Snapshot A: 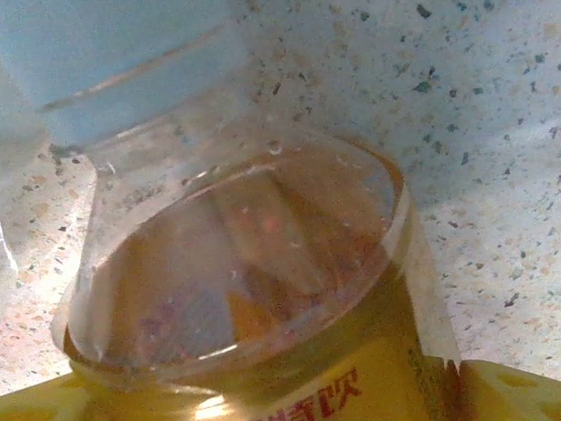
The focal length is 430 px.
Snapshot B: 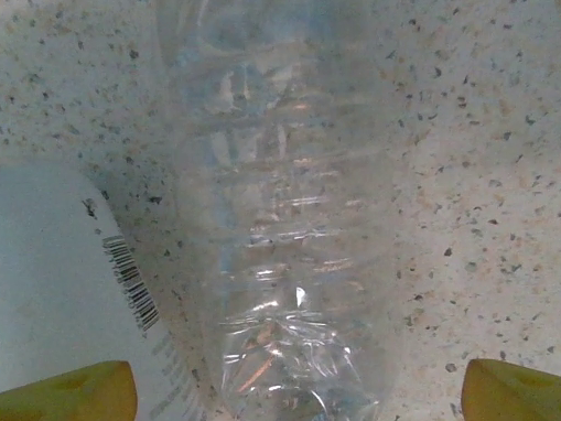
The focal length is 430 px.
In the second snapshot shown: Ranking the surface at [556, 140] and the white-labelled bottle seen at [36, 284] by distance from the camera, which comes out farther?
the surface at [556, 140]
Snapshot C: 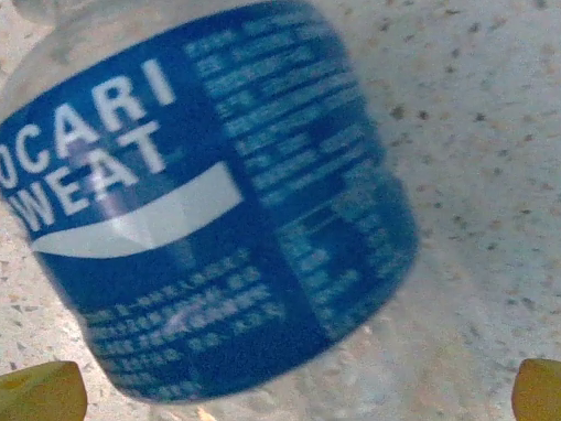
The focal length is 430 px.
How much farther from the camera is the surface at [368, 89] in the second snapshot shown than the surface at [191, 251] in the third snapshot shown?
3.0 in
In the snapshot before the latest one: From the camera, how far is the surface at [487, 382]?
3.2 in
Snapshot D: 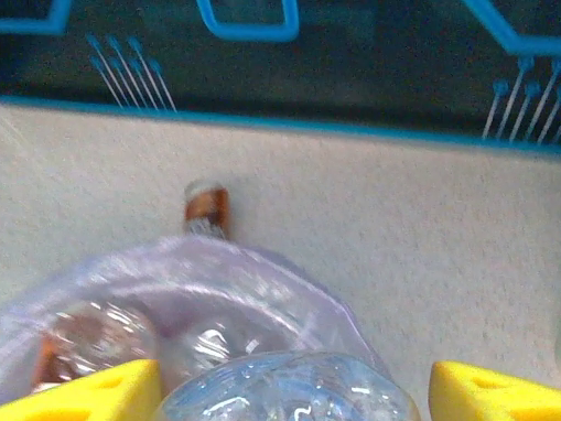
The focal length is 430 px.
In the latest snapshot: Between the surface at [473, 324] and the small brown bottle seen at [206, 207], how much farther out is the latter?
3.0 in
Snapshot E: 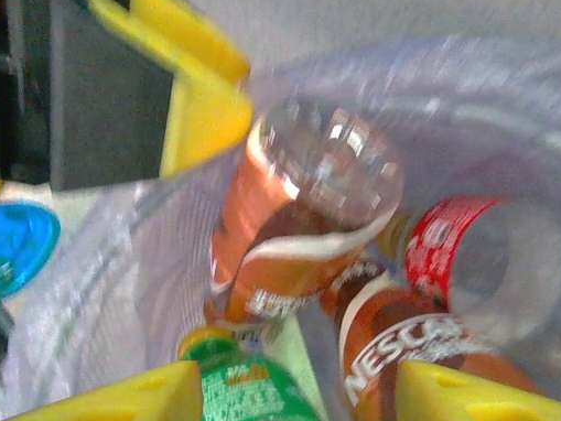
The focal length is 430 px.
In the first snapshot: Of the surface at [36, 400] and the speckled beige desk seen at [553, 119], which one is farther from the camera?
the speckled beige desk seen at [553, 119]
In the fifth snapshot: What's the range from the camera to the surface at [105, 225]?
6.8 in
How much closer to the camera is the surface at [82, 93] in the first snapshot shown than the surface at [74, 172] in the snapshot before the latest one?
24.1 in
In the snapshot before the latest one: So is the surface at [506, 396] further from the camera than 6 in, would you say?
nope
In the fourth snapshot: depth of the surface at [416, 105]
23.9 in
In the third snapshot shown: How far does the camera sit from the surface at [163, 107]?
2.6 in
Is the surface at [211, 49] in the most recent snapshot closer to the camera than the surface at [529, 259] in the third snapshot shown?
nope
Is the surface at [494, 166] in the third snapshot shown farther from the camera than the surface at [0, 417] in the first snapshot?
yep
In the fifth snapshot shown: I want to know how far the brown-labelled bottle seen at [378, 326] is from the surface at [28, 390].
5.2 in
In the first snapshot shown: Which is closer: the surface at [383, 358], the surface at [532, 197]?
the surface at [383, 358]
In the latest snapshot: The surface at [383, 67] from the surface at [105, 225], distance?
4.9 in
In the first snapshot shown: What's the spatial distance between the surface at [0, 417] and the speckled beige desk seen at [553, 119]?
4.9 in
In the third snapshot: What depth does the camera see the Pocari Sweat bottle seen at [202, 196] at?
2.6 in
